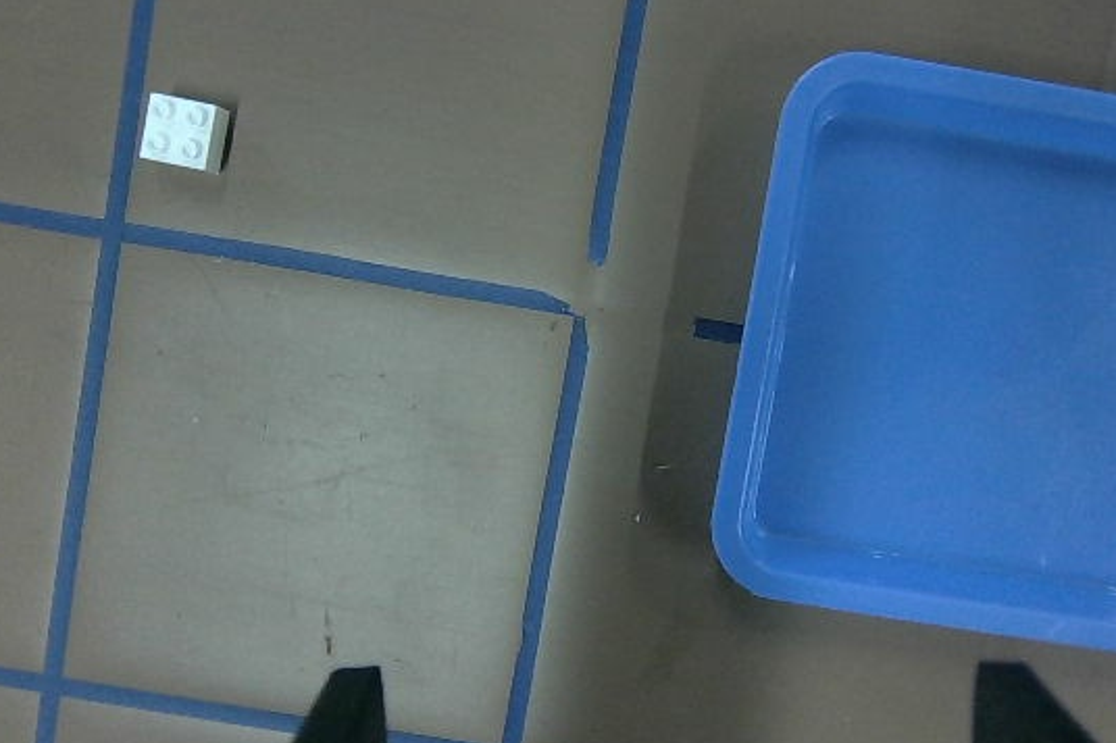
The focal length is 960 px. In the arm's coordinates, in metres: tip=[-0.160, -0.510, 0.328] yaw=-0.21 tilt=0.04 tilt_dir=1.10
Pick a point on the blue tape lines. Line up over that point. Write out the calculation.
Blue tape lines: at (334, 265)
Spot straight below the gripper: (627, 396)
Error right in the picture ≈ -0.148 m
Error up in the picture ≈ 0.068 m
Picture right, in the arm's axes = (cos(yaw), sin(yaw)) = (cos(-0.21), sin(-0.21)) = (0.978, -0.208)
Picture up, in the arm's axes = (-sin(yaw), cos(yaw)) = (0.208, 0.978)
Move = error right × picture right + error up × picture up = -0.148 × (0.978, -0.208) + 0.068 × (0.208, 0.978) = (-0.131, 0.097) m
Target = tip + move = (-0.160, -0.510) + (-0.131, 0.097) = (-0.291, -0.413) m
Length of the move = √((-0.131)² + 0.097²) = 0.163 m
Lined up before the move (within 0.02 m)? 0.163 ≥ 0.02, so no
